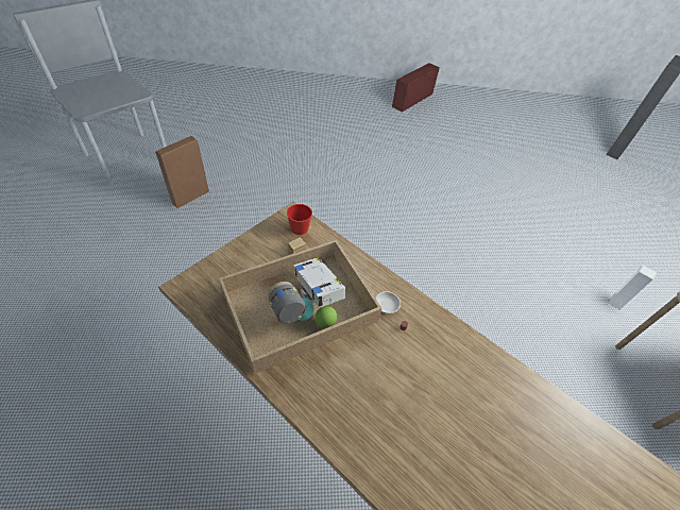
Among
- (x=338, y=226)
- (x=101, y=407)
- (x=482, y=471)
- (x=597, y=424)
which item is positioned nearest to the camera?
(x=482, y=471)

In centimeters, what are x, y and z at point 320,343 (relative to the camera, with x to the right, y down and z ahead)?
(-5.7, 25.7, 116.4)

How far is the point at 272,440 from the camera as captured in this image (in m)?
1.595

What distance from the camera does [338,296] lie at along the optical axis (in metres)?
1.176

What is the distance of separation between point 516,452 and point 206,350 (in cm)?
132.7

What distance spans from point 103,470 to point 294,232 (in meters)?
1.130

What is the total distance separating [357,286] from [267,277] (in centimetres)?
29.6

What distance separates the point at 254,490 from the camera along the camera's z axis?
1.479m

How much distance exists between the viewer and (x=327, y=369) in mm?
1132

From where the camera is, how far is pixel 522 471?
39.15 inches

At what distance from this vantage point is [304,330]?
1.202 metres

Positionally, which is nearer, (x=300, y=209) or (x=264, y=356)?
(x=264, y=356)

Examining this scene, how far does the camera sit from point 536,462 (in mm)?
1010

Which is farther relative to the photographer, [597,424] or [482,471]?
[597,424]

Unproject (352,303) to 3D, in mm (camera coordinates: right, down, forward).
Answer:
(39, 154, 1279)

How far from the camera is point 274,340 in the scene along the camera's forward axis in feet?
3.853

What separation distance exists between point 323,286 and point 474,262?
1.378 metres

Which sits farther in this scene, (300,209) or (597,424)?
(300,209)

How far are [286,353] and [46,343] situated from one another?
1351 mm

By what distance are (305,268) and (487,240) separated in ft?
5.009

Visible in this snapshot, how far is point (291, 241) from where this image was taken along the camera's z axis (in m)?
1.391

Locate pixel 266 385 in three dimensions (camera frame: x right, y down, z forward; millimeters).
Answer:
(-200, 353, 1089)

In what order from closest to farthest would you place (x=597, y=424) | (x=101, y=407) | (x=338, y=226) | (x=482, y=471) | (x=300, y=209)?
(x=482, y=471), (x=597, y=424), (x=300, y=209), (x=101, y=407), (x=338, y=226)
